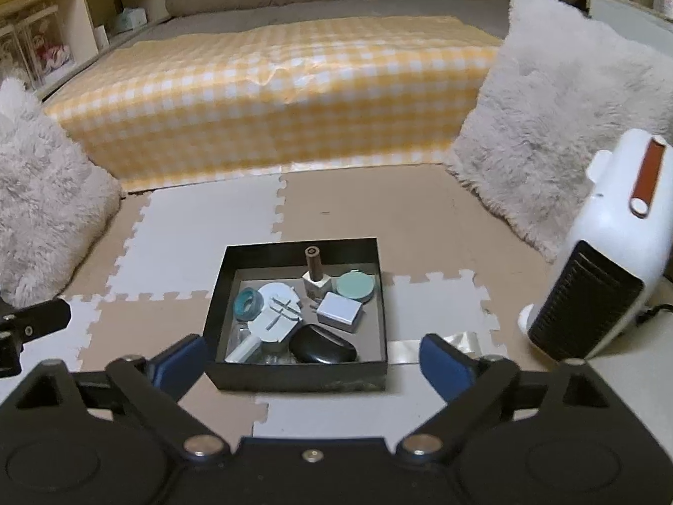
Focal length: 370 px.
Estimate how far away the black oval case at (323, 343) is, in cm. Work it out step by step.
Real size ≈ 7.2 cm
Endpoints: (289, 342), (353, 345)
Size in the image = √((353 − 289)² + (345 − 342)²) = 64 px
Distance from the camera = focal length × real size / size in the image = 370 × 7.2 / 64 = 41.6 cm
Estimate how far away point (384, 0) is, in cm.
130.3
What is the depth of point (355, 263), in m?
0.49
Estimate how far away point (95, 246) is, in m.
0.62
